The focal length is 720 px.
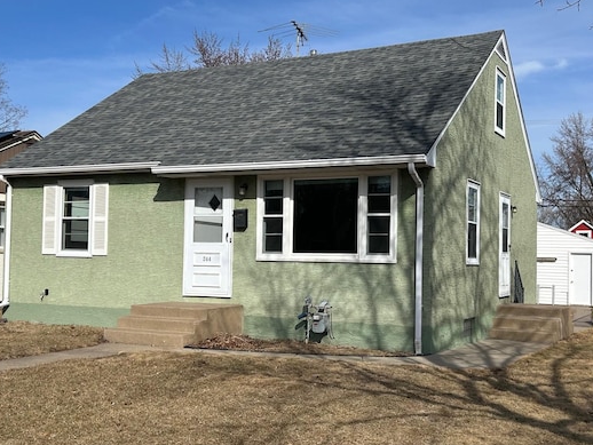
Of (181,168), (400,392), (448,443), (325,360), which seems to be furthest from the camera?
(181,168)

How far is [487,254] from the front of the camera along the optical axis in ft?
45.2

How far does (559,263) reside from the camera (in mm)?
30271

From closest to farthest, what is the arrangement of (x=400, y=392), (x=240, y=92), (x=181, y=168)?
(x=400, y=392) < (x=181, y=168) < (x=240, y=92)

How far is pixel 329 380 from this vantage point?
8425mm

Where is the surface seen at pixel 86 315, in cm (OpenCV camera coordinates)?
(-389, 172, 1338)

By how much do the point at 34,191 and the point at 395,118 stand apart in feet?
23.8

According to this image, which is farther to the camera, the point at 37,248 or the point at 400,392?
the point at 37,248

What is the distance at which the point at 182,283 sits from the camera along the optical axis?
12606 mm

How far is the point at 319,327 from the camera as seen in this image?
11.1 m

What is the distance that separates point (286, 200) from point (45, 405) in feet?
18.9

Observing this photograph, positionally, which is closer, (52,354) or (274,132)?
(52,354)

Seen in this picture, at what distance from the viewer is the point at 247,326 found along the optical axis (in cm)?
1202

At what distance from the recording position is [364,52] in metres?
15.5

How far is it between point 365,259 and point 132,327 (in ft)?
12.8

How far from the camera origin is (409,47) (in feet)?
49.4

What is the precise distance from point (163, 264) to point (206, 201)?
1384mm

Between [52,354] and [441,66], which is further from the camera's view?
[441,66]

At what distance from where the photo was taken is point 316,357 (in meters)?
10.1

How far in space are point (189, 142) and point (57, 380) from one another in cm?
594

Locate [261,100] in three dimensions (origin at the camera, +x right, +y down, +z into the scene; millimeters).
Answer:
(-691, -2428, 14291)

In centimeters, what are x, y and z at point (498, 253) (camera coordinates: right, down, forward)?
(412, 63, 1455)

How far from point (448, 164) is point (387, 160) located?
1.70 metres
